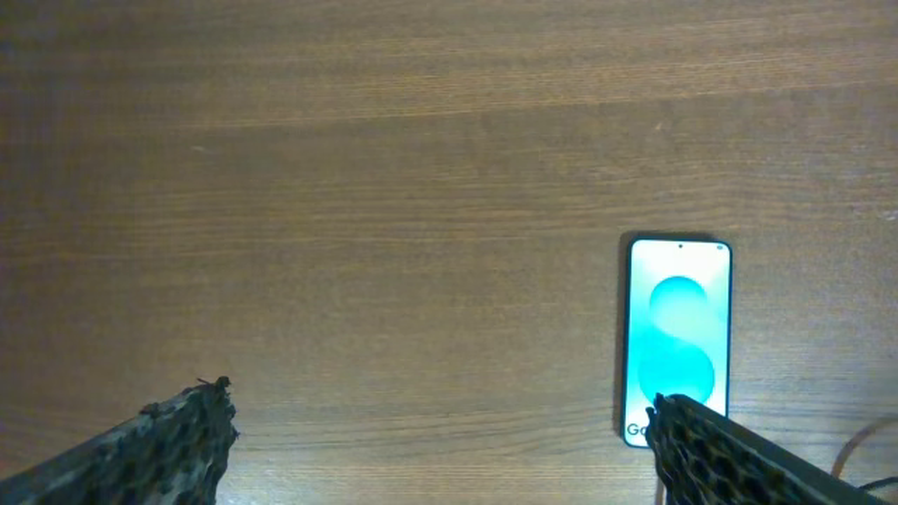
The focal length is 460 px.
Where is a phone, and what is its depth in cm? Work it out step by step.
Position in the image: (678, 303)
Opposite edges: (625, 341), (729, 345)
Span in pixels = √((729 - 625)² + (345 - 341)²) = 104 px
Real span ≈ 7.5 cm
Depth = focal length × real span / span in pixels = 460 × 7.5 / 104 = 33.2 cm
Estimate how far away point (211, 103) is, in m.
0.389
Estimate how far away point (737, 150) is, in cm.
35.5
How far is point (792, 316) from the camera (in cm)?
34.5
